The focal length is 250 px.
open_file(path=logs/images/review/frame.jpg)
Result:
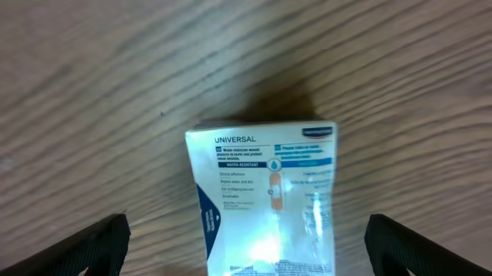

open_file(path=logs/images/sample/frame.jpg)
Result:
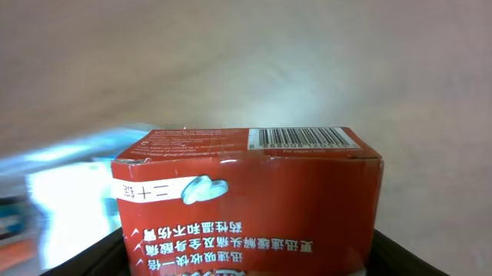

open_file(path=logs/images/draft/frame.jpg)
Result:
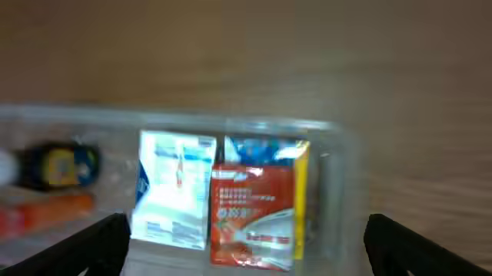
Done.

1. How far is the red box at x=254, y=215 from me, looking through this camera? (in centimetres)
Roughly 20.6 cm from the viewpoint.
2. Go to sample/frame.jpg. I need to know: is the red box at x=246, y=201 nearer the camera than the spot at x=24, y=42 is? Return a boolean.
true
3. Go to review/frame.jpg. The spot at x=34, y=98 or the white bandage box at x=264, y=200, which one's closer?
The white bandage box at x=264, y=200, it seems.
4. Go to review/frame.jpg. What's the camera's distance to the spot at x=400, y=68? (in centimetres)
15.6 cm or so.
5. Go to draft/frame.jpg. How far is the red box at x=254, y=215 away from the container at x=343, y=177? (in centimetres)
Roughly 11.3 cm in a straight line.
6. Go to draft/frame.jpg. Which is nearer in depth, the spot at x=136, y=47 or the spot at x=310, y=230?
the spot at x=310, y=230
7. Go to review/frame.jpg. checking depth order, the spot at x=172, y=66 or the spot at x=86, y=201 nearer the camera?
The spot at x=172, y=66 is closest.
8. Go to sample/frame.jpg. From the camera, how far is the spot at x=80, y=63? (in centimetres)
Close to 33.9 cm.
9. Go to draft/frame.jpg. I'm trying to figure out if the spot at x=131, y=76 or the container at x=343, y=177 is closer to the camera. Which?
The container at x=343, y=177 is nearer the lens.
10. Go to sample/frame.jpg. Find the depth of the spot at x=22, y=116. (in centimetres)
The depth is 35.6 cm.
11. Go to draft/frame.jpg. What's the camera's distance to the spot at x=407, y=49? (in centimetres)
It's roughly 26.0 cm from the lens.
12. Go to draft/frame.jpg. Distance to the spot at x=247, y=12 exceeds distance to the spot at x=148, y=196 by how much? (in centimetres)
The spot at x=247, y=12 is farther by 4.6 cm.
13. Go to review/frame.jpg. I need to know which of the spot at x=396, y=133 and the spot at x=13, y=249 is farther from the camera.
The spot at x=13, y=249 is more distant.
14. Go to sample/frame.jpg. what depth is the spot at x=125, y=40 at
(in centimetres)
32.5 cm.
